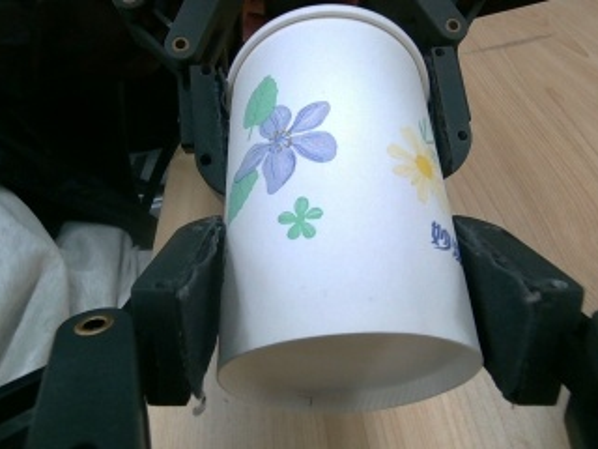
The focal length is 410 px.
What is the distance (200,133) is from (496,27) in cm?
44.3

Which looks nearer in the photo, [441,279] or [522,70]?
[441,279]

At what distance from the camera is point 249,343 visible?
69mm

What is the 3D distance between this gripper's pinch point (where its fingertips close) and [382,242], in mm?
42

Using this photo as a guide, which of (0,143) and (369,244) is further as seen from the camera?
(0,143)

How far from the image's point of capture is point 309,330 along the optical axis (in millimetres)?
65

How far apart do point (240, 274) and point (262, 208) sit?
0.013 meters

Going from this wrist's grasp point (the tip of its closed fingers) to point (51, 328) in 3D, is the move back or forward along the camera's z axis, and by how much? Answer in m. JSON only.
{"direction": "forward", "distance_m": 0.128}

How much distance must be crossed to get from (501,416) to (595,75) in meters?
0.315

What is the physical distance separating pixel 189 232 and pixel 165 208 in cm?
28.1

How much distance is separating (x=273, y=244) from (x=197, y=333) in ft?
0.067

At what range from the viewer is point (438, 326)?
0.067 meters

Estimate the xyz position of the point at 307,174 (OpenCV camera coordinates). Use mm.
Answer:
(2, -9, 77)

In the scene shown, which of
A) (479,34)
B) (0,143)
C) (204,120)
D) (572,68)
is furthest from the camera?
(479,34)

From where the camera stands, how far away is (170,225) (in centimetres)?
33.4

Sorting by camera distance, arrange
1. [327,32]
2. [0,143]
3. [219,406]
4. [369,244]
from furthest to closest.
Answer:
1. [0,143]
2. [219,406]
3. [327,32]
4. [369,244]

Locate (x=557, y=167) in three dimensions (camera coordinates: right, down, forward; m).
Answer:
(0.187, -0.041, 0.289)

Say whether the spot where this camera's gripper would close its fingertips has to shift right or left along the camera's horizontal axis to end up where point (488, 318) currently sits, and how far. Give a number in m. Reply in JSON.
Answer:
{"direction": "right", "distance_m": 0.025}

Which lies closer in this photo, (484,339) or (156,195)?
(484,339)

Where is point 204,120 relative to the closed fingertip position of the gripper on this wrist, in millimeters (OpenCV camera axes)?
(-37, -36, 5)

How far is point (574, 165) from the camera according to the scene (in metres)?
0.287

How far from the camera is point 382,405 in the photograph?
0.089 m

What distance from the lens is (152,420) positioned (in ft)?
0.750

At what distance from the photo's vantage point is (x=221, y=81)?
125 mm

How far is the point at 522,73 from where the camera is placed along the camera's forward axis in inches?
14.64

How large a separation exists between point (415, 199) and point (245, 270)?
0.035 meters

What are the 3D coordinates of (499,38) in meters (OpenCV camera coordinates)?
(0.211, -0.195, 0.420)
